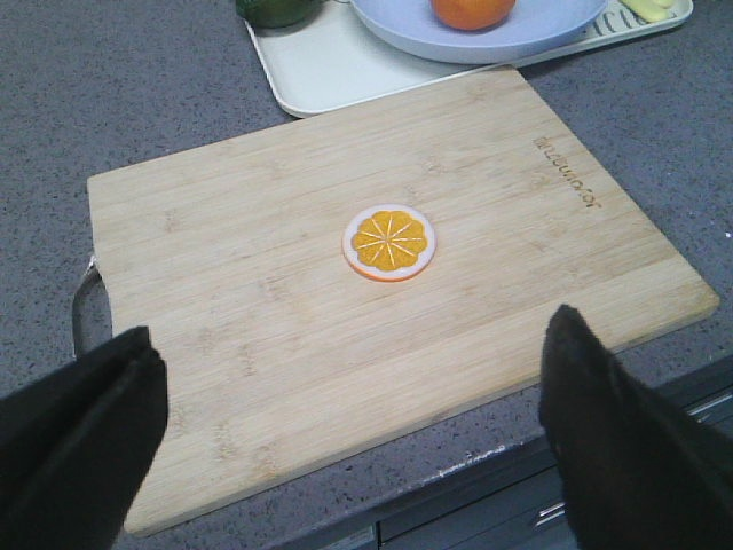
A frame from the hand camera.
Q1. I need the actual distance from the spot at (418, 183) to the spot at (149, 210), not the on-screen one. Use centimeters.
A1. 17.9 cm

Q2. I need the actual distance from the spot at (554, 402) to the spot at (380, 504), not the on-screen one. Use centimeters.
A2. 20.2 cm

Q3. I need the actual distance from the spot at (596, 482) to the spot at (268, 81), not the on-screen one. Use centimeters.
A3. 44.2 cm

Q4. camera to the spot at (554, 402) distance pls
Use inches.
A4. 3.9 in

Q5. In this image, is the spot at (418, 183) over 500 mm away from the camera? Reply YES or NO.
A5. NO

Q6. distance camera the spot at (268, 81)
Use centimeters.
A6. 47.3 cm

